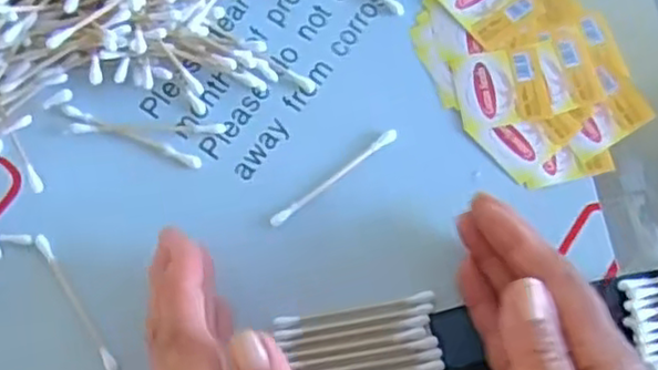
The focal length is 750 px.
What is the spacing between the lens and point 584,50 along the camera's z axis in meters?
0.38

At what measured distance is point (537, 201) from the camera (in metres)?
0.36

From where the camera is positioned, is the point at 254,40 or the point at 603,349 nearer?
the point at 603,349

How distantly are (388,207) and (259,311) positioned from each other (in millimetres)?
76

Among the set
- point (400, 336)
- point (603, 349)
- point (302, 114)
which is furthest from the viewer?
point (302, 114)

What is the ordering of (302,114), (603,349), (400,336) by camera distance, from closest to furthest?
(603,349) → (400,336) → (302,114)

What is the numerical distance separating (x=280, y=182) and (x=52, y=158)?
0.11 m

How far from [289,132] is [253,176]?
0.094ft

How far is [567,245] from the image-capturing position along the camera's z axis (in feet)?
1.14

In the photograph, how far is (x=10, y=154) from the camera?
364 mm

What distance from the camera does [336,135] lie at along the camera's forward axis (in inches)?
14.41

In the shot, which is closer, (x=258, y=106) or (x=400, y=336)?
(x=400, y=336)

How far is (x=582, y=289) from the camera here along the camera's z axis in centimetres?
28.4

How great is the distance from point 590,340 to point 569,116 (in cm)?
13.1

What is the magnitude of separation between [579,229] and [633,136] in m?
0.05

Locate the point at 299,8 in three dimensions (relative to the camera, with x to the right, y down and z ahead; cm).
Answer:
(-1.5, -9.1, 38.8)

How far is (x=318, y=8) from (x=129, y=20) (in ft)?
0.31

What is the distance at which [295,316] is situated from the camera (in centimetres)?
33.8

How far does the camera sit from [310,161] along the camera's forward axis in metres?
0.36

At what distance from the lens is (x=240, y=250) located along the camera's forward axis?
34.6 centimetres

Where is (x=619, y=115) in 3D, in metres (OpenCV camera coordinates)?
(0.141, -0.034, 0.365)

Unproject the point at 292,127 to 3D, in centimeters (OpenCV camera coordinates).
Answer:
(-1.8, -2.8, 36.9)
